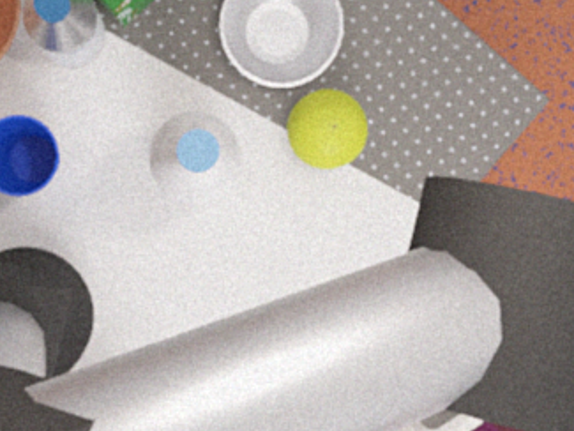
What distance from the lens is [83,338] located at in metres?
0.863

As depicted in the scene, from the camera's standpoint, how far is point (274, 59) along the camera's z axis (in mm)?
911

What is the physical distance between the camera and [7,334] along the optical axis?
1.889 ft

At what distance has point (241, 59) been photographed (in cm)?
88.9

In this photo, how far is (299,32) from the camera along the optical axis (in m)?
0.914

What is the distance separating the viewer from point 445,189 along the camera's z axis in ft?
1.586

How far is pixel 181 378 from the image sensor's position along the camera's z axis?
385mm

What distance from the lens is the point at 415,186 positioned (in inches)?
36.91
